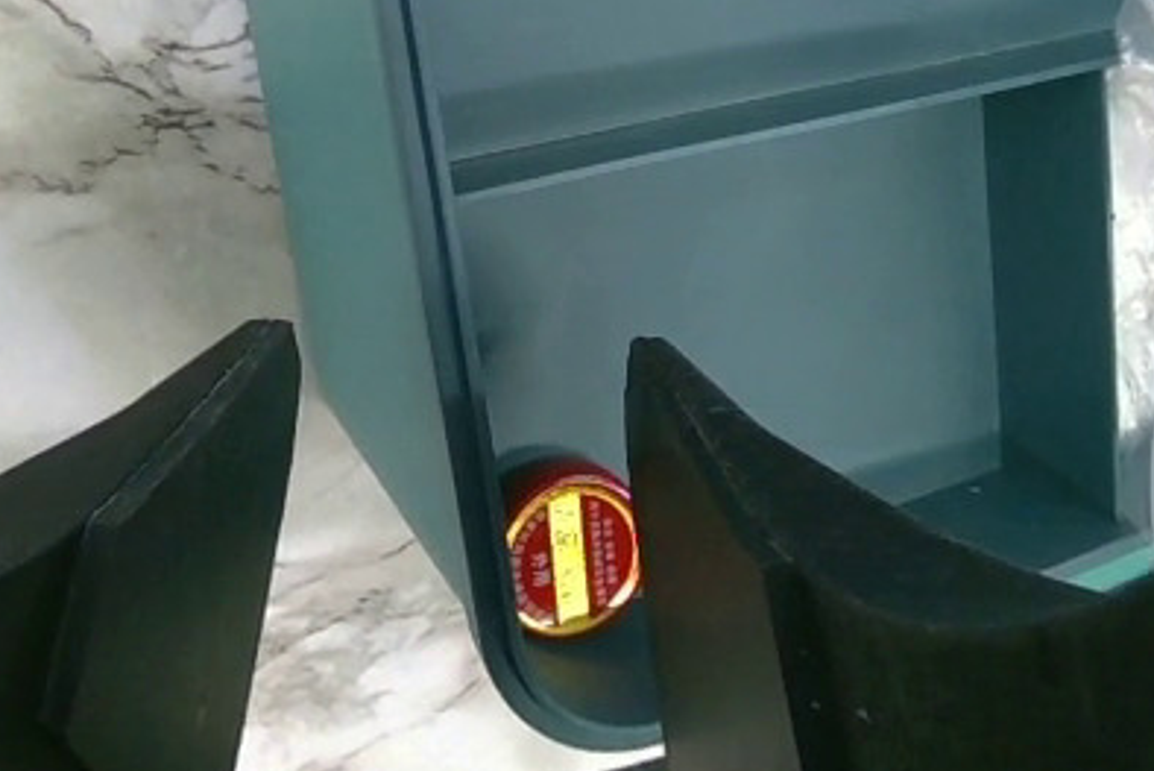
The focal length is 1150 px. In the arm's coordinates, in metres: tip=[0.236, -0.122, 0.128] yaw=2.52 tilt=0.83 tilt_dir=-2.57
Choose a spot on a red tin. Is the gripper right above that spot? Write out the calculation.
Red tin: at (572, 552)
Spot straight below the gripper: (431, 350)
Error right in the picture: about 0.020 m
Error up in the picture: about -0.031 m
Picture right, in the arm's axes = (cos(yaw), sin(yaw)) = (cos(2.52), sin(2.52)) = (-0.813, 0.582)
Picture up, in the arm's axes = (-sin(yaw), cos(yaw)) = (-0.582, -0.813)
Move = error right * picture right + error up * picture up = 0.020 * (-0.813, 0.582) + (-0.031) * (-0.582, -0.813) = (0.002, 0.037) m
Target = tip + move = (0.236, -0.122) + (0.002, 0.037) = (0.238, -0.085) m
Length of the move = sqrt(0.002^2 + 0.037^2) = 0.037 m
Lined up (within 0.02 m)? 0.037 >= 0.02, so no
